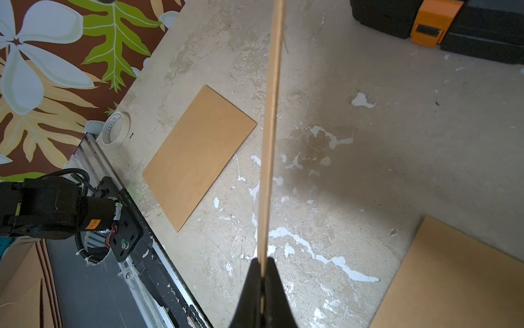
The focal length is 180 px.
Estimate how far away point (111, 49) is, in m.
0.51
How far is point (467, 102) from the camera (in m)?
0.22
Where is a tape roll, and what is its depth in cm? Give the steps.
Pixel: (116, 128)
Opposite edges: (108, 146), (124, 113)
Apparent span = √((124 - 108)² + (146 - 113)²) = 37 px
True span ≈ 9.9 cm
Depth = focal length · true span / apparent span = 180 · 9.9 / 37 = 48.2 cm
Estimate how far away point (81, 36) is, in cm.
45.9
